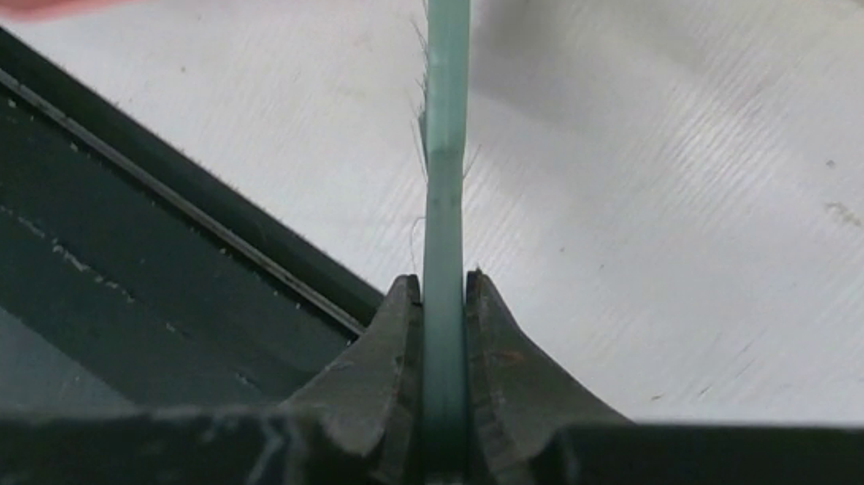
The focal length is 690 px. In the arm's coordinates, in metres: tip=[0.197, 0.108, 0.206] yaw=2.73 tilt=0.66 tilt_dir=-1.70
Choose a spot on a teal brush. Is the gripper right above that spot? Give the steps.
Teal brush: at (444, 358)
Spot straight below the gripper: (534, 147)
Gap right in the image ≈ 0.009 m, ignoring height (the point only appears left of the landing spot because of the viewpoint)
Gap up in the image ≈ 0.006 m, ignoring height (the point only appears below the landing spot because of the viewpoint)
Image right, in the arm's axes = (cos(yaw), sin(yaw)) = (cos(2.73), sin(2.73)) = (-0.916, 0.400)
Image up, in the arm's axes = (-sin(yaw), cos(yaw)) = (-0.400, -0.916)
Move = gap right × image right + gap up × image up = 0.009 × (-0.916, 0.400) + 0.006 × (-0.400, -0.916) = (-0.011, -0.002) m
Target = tip + move = (0.197, 0.108) + (-0.011, -0.002) = (0.186, 0.106) m
Distance to move = √((-0.011)² + (-0.002)²) = 0.011 m
Lined up (within 0.02 m)? 0.011 < 0.02, so yes
